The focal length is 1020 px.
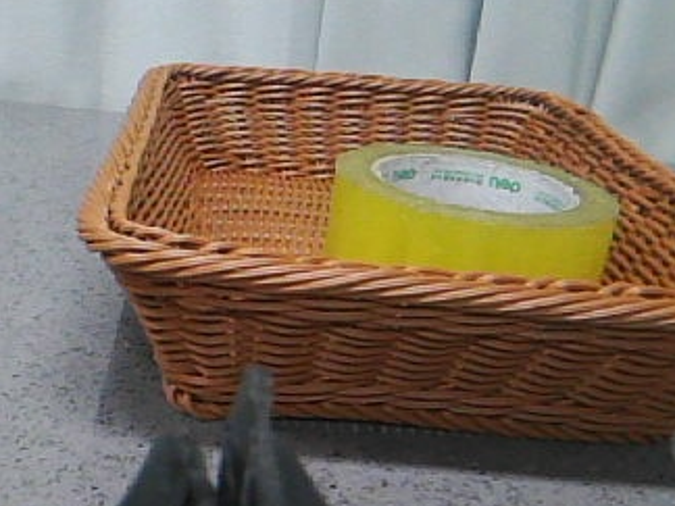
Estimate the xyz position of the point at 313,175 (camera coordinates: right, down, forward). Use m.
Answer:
(-0.014, -0.046, 0.606)

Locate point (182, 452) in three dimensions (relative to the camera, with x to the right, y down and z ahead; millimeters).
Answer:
(-16, 21, 104)

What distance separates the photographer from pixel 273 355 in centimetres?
31.5

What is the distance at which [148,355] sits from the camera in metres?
0.375

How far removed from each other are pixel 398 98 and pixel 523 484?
32.7cm

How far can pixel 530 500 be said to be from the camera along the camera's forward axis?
31.8 cm

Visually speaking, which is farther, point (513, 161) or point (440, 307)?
point (513, 161)

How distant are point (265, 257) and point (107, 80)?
1.690 feet

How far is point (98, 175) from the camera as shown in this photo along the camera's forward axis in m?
0.355

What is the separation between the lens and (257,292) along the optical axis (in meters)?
0.291

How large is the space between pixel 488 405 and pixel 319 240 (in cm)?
18.2

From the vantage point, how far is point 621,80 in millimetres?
803

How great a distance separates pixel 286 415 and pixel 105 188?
0.098 meters

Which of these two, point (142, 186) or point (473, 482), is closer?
point (473, 482)

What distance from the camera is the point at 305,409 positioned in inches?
13.21

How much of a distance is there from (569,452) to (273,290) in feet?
0.413

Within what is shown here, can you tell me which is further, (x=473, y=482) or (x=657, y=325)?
(x=473, y=482)

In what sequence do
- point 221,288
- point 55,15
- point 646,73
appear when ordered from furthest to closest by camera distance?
point 646,73
point 55,15
point 221,288

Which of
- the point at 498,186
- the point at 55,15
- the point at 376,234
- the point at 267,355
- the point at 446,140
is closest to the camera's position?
the point at 267,355

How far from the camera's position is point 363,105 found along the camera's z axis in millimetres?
608

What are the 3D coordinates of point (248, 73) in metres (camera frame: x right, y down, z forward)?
(-0.052, -0.105, 0.598)

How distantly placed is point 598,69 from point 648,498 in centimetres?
53.0

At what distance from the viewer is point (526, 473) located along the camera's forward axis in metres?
0.333
